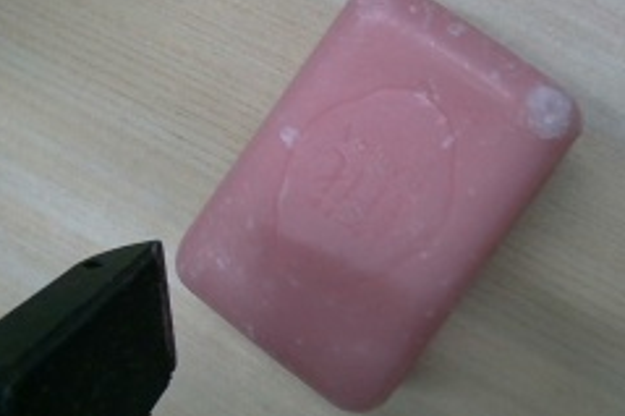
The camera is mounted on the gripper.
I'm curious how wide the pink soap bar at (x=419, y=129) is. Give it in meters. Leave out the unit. 0.049
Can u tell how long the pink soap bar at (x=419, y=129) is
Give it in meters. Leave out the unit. 0.073
